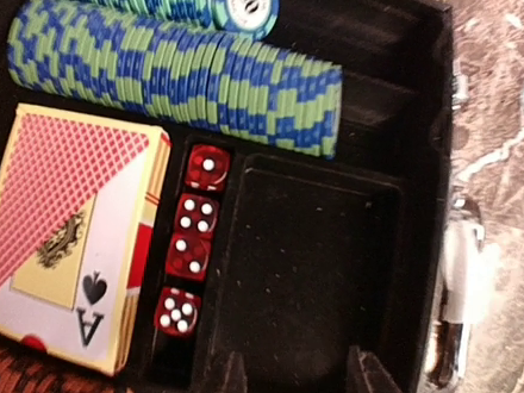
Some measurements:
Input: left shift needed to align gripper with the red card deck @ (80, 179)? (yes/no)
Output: yes
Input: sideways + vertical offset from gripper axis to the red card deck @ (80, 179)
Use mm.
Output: left: 79 mm and up: 22 mm
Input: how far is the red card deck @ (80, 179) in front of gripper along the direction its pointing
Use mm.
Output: 60 mm
